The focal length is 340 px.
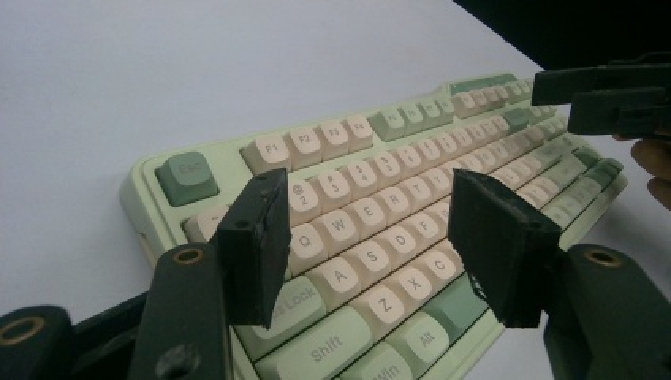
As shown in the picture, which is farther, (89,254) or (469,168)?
(469,168)

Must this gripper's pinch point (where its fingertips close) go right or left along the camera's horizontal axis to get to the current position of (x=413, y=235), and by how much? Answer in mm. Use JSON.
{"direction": "right", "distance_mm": 28}

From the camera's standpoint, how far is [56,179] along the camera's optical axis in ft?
0.51

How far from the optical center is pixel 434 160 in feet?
0.67

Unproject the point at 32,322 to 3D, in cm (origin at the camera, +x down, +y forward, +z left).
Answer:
(2.1, 5.4, 4.8)

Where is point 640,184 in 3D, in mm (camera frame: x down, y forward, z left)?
(-6, 364, -325)

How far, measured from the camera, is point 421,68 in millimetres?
362

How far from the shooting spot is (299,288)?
12.6cm

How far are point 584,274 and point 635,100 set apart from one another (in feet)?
0.57

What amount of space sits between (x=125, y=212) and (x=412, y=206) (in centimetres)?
13.7

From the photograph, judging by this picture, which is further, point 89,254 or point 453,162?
point 453,162

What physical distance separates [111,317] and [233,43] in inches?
10.09

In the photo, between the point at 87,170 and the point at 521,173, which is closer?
the point at 87,170

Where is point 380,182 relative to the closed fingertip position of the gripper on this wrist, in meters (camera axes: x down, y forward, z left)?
(-0.006, 0.067, -0.014)

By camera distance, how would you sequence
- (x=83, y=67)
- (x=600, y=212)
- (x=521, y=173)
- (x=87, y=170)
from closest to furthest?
(x=87, y=170)
(x=83, y=67)
(x=521, y=173)
(x=600, y=212)

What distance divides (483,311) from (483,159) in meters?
0.11

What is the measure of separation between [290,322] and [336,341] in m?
0.02

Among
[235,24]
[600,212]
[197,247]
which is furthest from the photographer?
[235,24]

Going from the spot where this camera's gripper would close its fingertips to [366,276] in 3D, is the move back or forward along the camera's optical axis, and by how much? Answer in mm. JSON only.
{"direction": "forward", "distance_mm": 29}

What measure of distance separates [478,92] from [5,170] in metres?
0.29

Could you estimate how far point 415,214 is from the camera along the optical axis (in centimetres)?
17.5

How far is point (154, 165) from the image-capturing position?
0.14m

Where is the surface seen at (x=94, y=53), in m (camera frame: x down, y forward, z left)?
(-0.086, 0.214, 0.152)

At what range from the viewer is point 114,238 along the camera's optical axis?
0.482 feet

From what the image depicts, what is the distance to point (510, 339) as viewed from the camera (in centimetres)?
17.9

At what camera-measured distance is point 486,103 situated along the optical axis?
0.27m

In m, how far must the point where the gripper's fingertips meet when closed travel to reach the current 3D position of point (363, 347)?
0.05
